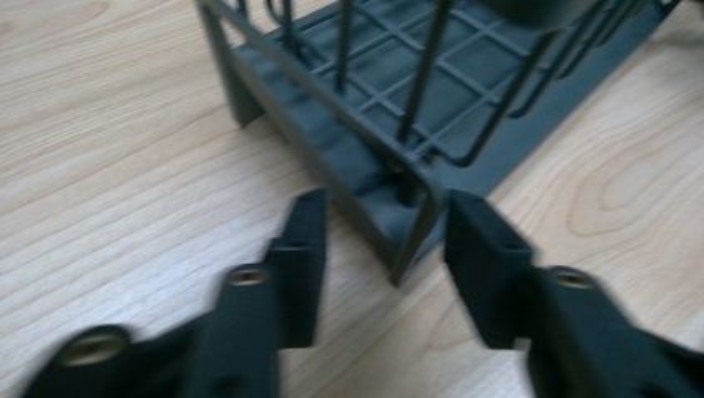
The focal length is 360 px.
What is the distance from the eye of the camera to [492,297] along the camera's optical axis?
7.2 centimetres

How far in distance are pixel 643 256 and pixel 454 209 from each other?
0.339 feet

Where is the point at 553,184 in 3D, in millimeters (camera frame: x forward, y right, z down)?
(153, 86, -6)

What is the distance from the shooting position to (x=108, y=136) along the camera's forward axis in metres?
0.145

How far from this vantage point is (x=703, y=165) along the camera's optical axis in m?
0.166

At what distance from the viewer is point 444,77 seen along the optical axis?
5.47 inches

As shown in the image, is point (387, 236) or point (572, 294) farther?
point (387, 236)

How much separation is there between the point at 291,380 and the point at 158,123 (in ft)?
0.378

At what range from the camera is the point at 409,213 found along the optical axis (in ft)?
0.369

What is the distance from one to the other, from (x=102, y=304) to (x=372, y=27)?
136 mm

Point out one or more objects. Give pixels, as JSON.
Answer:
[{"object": "rack", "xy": [432, 75]}]

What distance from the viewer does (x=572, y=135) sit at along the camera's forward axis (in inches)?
6.62

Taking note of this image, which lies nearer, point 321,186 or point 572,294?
point 572,294

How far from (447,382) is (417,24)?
0.129 m

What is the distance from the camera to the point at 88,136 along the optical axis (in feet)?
0.474

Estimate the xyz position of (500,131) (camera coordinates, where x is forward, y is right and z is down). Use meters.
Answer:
(0.142, 0.059, -0.027)

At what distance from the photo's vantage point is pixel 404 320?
0.120m
